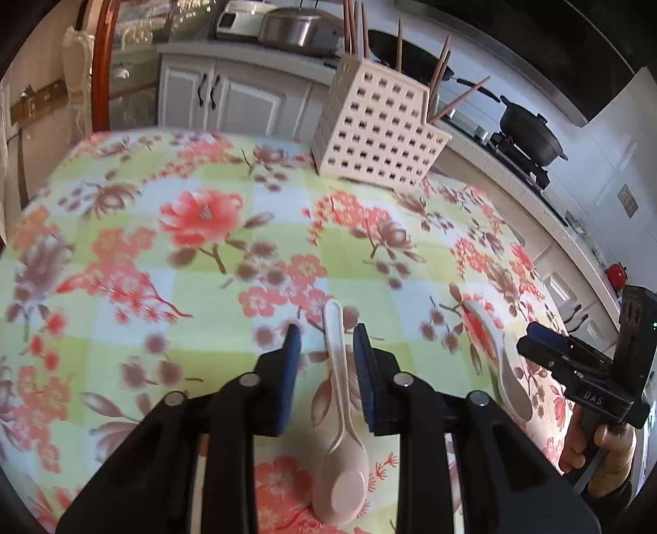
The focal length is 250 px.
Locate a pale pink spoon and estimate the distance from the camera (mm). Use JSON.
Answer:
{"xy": [343, 471], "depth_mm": 101}

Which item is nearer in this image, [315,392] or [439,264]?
[315,392]

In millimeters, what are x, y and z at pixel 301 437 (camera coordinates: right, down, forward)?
(-14, 93, 119)

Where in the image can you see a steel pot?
(287, 29)

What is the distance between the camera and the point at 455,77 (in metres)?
0.703

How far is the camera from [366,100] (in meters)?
0.210

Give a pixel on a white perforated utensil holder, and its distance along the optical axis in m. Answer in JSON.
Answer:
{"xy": [378, 127], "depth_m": 0.240}

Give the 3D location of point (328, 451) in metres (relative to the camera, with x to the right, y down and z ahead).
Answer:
(0.001, 0.101, 0.116)

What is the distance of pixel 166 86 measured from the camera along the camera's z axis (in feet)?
2.196

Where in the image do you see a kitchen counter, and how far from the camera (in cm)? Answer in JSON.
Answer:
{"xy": [516, 194], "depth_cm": 42.8}

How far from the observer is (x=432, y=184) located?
0.401 meters

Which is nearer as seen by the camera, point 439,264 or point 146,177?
point 146,177

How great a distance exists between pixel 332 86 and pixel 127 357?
1.083 feet

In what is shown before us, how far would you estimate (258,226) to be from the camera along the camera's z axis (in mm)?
204

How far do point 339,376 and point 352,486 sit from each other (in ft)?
0.229

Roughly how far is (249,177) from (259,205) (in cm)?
4.7

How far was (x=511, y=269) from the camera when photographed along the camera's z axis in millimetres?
330

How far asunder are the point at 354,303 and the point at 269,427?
13.0 cm

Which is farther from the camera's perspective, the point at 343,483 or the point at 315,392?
the point at 315,392

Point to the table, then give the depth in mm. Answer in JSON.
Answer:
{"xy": [164, 246], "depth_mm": 161}

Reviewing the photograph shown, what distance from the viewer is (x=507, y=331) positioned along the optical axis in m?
0.233

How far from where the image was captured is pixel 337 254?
0.214m
